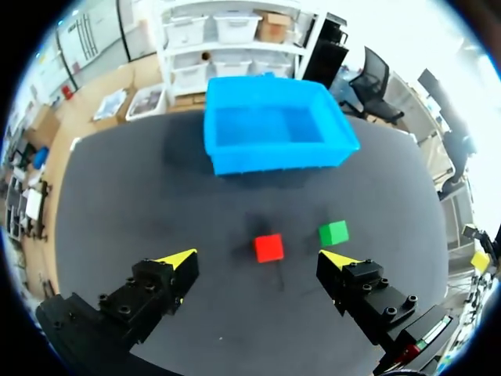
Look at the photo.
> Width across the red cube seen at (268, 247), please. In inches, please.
1.3 inches
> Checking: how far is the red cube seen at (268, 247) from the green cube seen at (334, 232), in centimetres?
9.7 centimetres
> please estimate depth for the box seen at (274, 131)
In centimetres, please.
29.0 centimetres
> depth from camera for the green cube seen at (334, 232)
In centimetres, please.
20.8 centimetres
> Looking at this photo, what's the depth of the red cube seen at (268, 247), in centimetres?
18.8 centimetres
